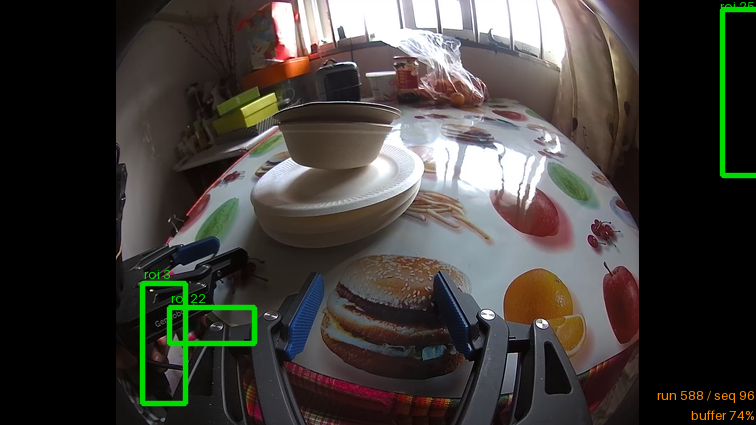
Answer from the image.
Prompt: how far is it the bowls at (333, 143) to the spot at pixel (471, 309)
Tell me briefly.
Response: Straight line: 15.0 cm.

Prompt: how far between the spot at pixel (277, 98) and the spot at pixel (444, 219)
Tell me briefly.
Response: Roughly 77.6 cm.

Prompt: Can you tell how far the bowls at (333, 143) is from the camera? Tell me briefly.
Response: 15.4 cm from the camera.

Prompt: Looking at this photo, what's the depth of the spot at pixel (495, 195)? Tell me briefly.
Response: Close to 17.7 cm.

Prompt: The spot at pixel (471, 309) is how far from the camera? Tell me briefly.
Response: Roughly 7.7 cm.

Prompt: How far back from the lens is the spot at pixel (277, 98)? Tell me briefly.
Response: Roughly 59.7 cm.

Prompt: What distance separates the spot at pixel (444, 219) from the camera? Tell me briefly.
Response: Roughly 16.3 cm.

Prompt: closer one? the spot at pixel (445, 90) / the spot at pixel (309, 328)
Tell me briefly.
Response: I'd say the spot at pixel (309, 328).

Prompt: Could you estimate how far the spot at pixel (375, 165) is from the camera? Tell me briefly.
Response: 20.8 cm from the camera.

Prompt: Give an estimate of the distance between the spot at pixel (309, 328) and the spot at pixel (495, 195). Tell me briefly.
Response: 19.5 cm or so.

